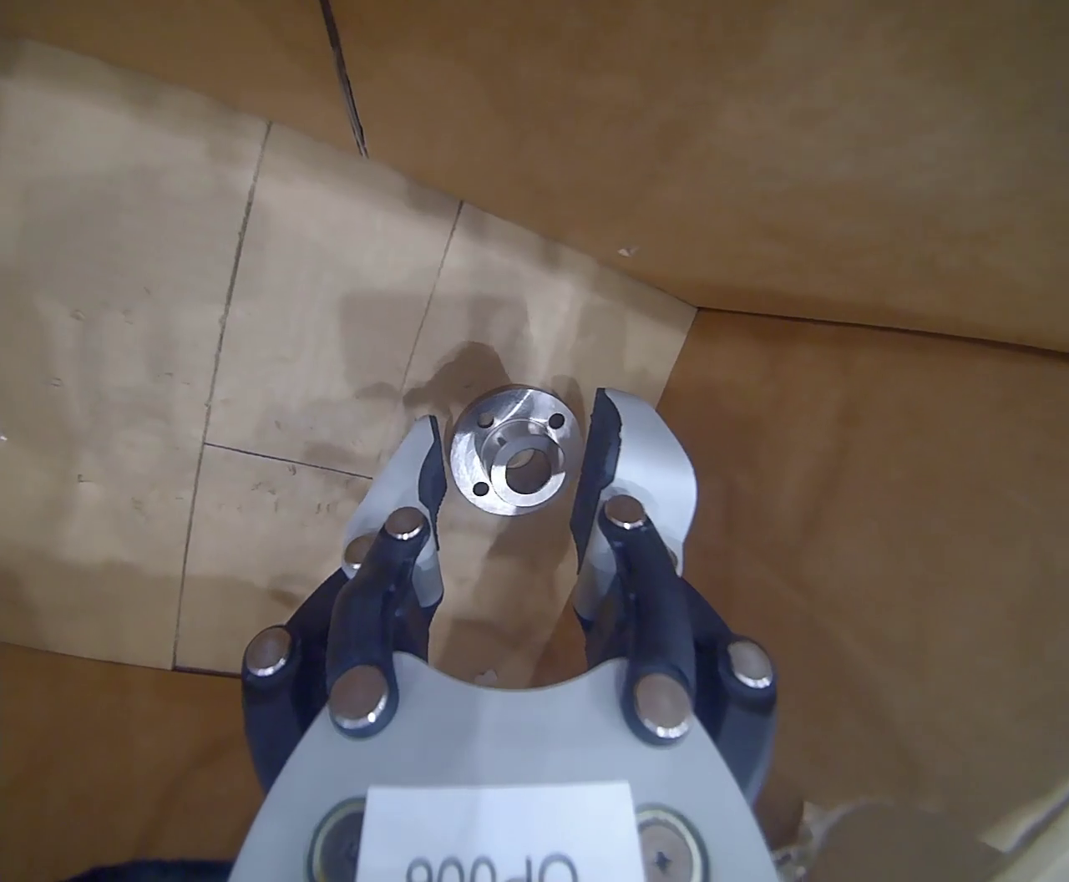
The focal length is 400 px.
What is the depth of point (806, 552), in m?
0.11
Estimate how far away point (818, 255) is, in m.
0.08
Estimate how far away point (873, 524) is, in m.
0.10
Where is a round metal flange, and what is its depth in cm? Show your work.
Location: (484, 456)
Edge pixels: (463, 494), (564, 404)
Apparent size = √((564 − 463)² + (494 − 404)²) = 135 px
True size ≈ 5.5 cm
Distance from the camera = focal length × true size / apparent size = 400 × 5.5 / 135 = 16.3 cm
